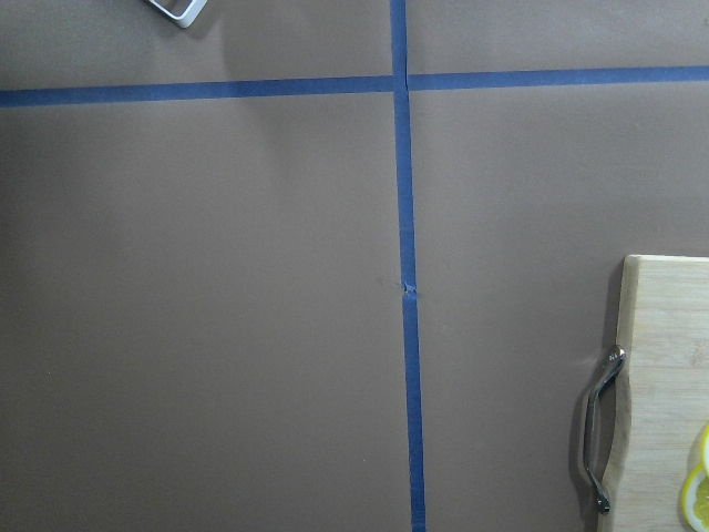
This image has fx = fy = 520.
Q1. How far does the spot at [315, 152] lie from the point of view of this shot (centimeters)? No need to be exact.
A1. 34 cm.

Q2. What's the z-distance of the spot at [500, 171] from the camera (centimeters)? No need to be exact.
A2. 35 cm.

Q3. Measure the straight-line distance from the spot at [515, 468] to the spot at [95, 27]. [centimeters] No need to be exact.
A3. 41 cm.

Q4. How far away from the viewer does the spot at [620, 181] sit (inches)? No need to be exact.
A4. 14 in.

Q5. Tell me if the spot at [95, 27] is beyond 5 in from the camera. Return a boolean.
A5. True

